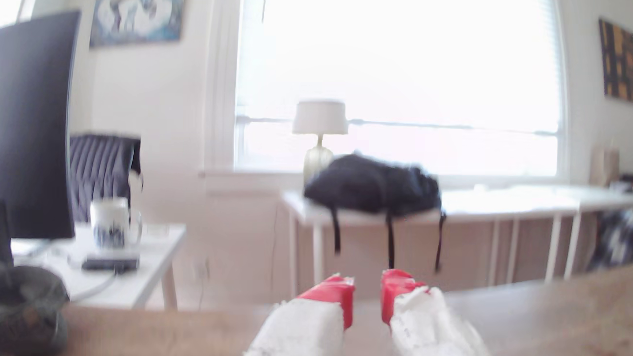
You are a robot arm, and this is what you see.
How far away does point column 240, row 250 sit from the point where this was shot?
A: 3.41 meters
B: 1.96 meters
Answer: B
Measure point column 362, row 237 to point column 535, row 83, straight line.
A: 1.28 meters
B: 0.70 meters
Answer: A
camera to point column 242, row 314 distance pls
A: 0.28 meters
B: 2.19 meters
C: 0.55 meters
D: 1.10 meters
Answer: C
